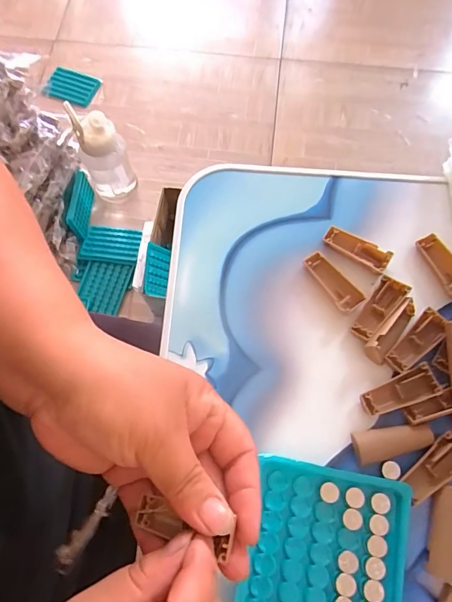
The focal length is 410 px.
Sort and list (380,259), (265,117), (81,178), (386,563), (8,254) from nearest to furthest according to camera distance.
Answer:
(8,254) < (386,563) < (380,259) < (81,178) < (265,117)

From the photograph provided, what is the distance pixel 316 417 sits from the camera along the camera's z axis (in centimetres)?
26.6

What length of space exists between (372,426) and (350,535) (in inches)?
2.59

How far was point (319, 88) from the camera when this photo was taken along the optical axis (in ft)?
3.56

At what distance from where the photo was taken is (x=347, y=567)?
235 mm

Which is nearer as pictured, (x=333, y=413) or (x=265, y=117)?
(x=333, y=413)

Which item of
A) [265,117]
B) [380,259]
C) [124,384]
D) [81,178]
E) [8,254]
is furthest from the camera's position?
[265,117]

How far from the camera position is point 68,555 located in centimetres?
22.5

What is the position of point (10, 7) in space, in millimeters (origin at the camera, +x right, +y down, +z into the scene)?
(-578, -789, 1092)

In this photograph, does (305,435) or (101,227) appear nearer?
(305,435)

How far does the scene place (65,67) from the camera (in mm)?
1032

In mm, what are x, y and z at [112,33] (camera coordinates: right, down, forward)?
(-307, -723, 1097)

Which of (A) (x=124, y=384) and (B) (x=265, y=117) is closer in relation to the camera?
(A) (x=124, y=384)

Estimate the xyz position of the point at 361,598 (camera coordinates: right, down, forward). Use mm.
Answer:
(77, 169, 232)

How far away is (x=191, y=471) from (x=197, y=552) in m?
0.03

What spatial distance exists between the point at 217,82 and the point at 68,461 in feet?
3.32

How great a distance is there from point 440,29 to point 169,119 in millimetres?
757

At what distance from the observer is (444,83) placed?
105.5cm

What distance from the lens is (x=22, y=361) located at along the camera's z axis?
0.630 ft

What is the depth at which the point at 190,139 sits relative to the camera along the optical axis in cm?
93.8

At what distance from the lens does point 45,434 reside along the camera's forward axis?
199 mm

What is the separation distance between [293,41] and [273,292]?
3.963 feet

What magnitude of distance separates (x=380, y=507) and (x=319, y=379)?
83mm
